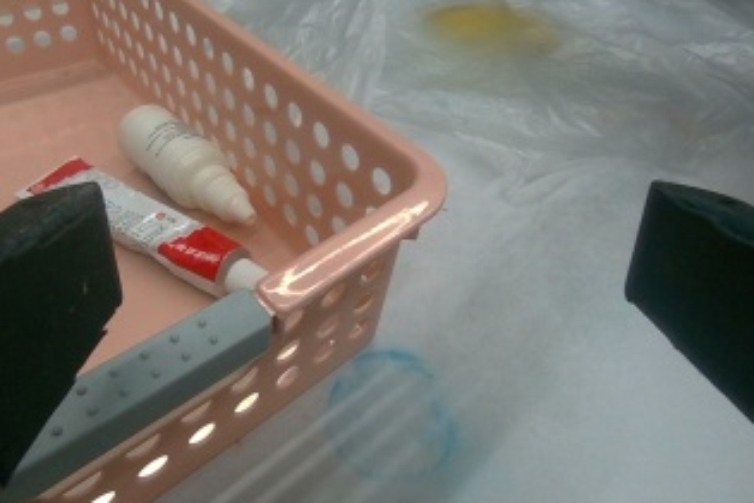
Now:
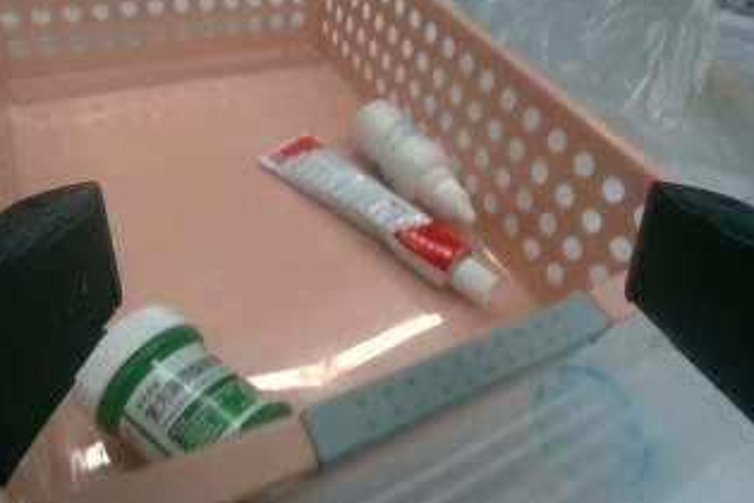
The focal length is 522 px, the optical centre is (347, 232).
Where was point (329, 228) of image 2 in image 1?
hidden
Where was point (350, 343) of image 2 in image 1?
hidden
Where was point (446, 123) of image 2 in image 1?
[213, 117]
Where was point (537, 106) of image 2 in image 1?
[271, 82]
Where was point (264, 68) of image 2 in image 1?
[36, 92]
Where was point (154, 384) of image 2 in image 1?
out of view
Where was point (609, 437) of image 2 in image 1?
[410, 422]
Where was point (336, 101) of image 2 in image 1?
[118, 115]
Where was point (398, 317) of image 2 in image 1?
hidden
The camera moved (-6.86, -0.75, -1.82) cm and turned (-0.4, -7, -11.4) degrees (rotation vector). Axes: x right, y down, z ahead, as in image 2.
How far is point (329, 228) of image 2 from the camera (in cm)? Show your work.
In image 1: hidden, so can't triangulate
Estimated depth ~ 24.6 cm
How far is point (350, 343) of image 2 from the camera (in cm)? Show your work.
In image 1: hidden, so can't triangulate
Estimated depth ~ 20.6 cm
